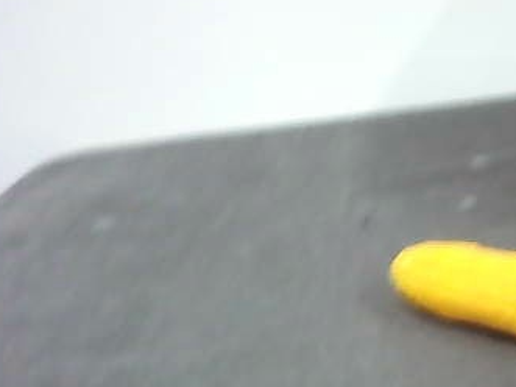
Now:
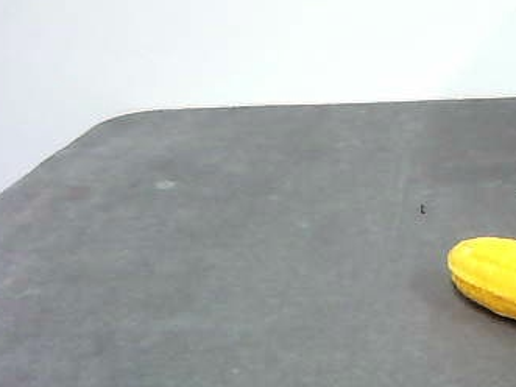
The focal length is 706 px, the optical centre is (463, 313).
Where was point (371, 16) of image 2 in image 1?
[300, 35]
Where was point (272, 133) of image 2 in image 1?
[210, 160]
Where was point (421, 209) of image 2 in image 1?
[365, 223]
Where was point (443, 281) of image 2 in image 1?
[391, 291]
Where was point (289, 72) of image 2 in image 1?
[222, 98]
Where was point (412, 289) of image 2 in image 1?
[360, 302]
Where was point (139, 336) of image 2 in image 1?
[85, 377]
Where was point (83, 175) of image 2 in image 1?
[18, 221]
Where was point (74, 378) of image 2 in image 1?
out of view
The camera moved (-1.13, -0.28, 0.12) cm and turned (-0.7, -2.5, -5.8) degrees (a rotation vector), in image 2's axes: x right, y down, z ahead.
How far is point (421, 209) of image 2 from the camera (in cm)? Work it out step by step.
Match in image 1: (365, 223)
Lens distortion: small
Corrected for the turn = (365, 223) rotated by (0.7, 2.5, 5.8) degrees = (406, 207)
Shift in x = 406 − 421 = -15 px
Pixels from centre = 406 − 463 = -57 px
Depth = (focal length × move right − pixels from centre × move ahead) ÷ shift = (706 × (-1.13) − (-57) × 0.12) ÷ (-15) = (-797.78 − (-6.84)) ÷ (-15) = -790.94 ÷ (-15) = 52.7 cm
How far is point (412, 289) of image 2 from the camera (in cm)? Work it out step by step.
Match in image 1: (360, 302)
Lens distortion: small
Corrected for the turn = (360, 302) rotated by (0.7, 2.5, 5.8) degrees = (393, 285)
Shift in x = 393 − 412 = -19 px
Pixels from centre = 393 − 463 = -70 px
Depth = (focal length × move right − pixels from centre × move ahead) ÷ shift = (706 × (-1.13) − (-70) × 0.12) ÷ (-19) = (-797.78 − (-8.4)) ÷ (-19) = -789.38 ÷ (-19) = 41.5 cm
